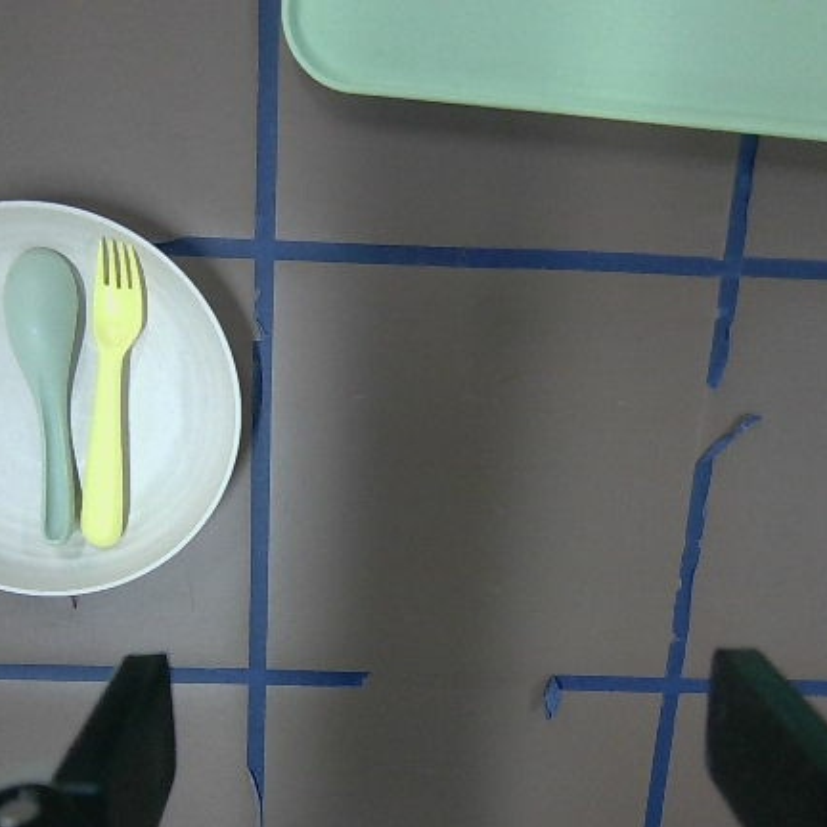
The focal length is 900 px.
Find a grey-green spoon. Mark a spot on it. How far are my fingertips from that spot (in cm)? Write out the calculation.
Where the fingertips would meet: pixel (438, 673), depth ≈ 15.9 cm
Grey-green spoon: pixel (48, 383), depth ≈ 44.6 cm
Ahead = object depth − fingertip depth = 44.6 − 15.9 = 28.7 cm
Right of the fingertips ≈ -17.3 cm
Down from the fingertips ≈ -7.5 cm
Total distance = √(ahead² + right² + down²) = √(28.7² + (-17.3)² + (-7.5)²) = 34.3 cm
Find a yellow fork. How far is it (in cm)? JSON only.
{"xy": [106, 424], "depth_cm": 45.5}
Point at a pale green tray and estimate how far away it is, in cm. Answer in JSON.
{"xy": [626, 58], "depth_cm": 42.5}
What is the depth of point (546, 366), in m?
0.466
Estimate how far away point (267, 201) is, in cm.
44.2
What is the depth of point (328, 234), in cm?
44.6
